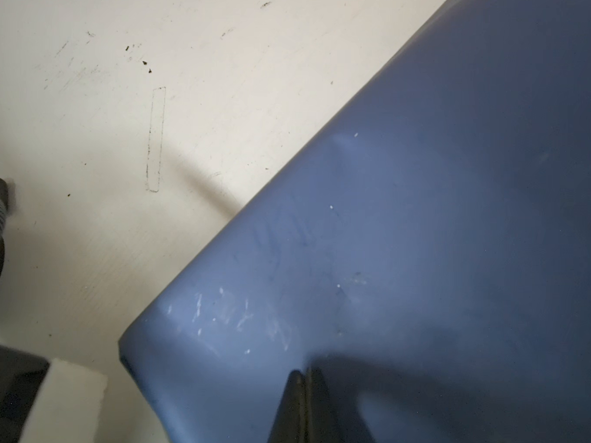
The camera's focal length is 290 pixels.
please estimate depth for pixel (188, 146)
~229 mm

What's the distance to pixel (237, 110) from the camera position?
~226 mm

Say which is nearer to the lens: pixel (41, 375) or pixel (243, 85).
pixel (41, 375)

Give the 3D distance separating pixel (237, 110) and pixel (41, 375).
~184 mm

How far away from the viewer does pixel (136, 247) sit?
~217 mm

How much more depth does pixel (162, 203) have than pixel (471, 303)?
~133 mm

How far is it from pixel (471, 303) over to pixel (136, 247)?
~213 mm

